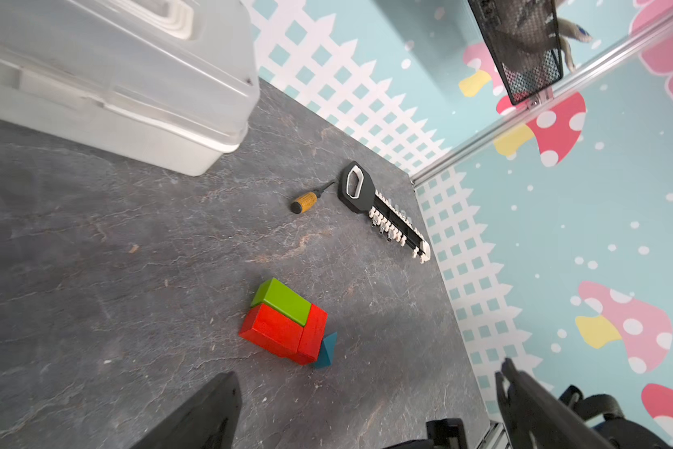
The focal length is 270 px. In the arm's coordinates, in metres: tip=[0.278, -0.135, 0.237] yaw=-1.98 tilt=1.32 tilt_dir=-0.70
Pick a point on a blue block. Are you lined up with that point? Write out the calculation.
Blue block: pixel (328, 342)
Spot straight below the gripper: (148, 445)
Gap right in the image ≈ 0.143 m
Gap up in the image ≈ 0.108 m
Image right, in the arm's axes = (cos(yaw), sin(yaw)) = (cos(-1.98), sin(-1.98)) = (-0.398, -0.917)
Image up, in the arm's axes = (-sin(yaw), cos(yaw)) = (0.917, -0.398)
Move = gap right × image right + gap up × image up = 0.143 × (-0.398, -0.917) + 0.108 × (0.917, -0.398) = (0.042, -0.174) m
New position = tip + move = (0.278, -0.135) + (0.042, -0.174) = (0.320, -0.309) m
Length of the move = √(0.042² + (-0.174)²) = 0.179 m
Lined up (within 0.02 m)? 0.179 ≥ 0.02, so no
